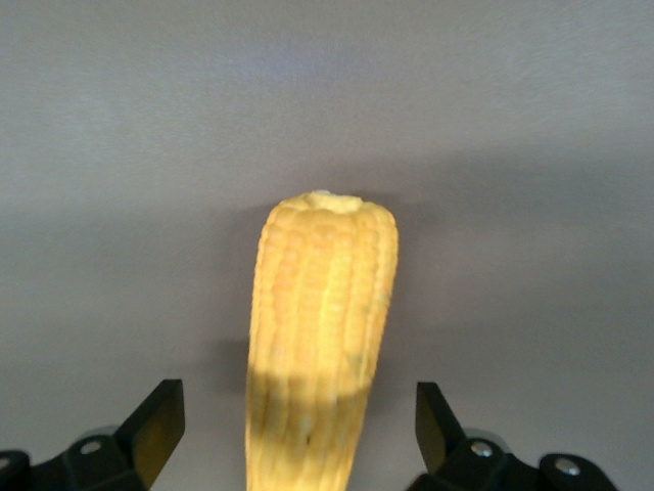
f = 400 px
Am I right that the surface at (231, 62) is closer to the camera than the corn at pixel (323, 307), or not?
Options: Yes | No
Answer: No
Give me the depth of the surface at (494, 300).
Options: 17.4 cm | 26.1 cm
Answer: 17.4 cm
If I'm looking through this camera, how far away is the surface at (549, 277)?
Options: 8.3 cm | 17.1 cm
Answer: 17.1 cm
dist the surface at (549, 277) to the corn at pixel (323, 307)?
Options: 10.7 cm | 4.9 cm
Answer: 10.7 cm
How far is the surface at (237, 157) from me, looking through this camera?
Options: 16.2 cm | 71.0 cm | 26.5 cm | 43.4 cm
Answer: 16.2 cm
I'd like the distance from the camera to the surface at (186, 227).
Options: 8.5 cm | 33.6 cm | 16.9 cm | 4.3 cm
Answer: 16.9 cm
